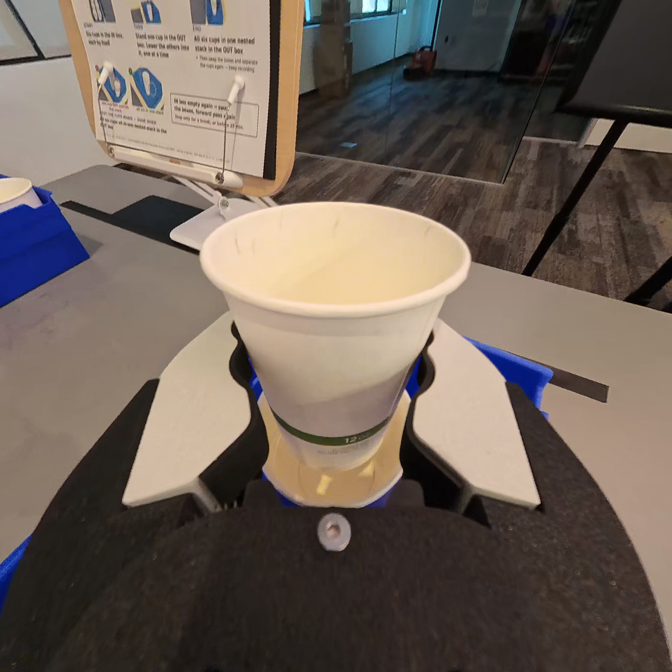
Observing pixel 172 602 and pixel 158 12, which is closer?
pixel 172 602

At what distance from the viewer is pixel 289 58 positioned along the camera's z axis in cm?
25.3

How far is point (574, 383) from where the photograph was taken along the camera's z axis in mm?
299

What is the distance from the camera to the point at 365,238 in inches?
5.17

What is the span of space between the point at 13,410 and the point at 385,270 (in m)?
0.410

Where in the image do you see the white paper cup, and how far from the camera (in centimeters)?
[334, 327], 7.2 centimeters

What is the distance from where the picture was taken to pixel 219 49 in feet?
0.900

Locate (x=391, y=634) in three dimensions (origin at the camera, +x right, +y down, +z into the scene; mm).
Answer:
(8, 41, 38)

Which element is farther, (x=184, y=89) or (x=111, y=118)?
(x=111, y=118)

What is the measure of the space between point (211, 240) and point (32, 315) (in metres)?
0.471

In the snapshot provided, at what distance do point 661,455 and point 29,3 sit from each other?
3.719 meters

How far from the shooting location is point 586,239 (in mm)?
1723

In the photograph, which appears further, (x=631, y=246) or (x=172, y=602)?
(x=631, y=246)

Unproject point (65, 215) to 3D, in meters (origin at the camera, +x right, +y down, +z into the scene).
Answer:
(-0.534, -0.239, 0.557)

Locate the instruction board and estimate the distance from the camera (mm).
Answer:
[181,83], 306 mm

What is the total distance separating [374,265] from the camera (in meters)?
0.132

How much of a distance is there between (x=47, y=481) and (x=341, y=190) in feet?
7.921

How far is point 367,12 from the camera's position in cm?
447.9

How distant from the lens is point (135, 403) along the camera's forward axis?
0.077 meters
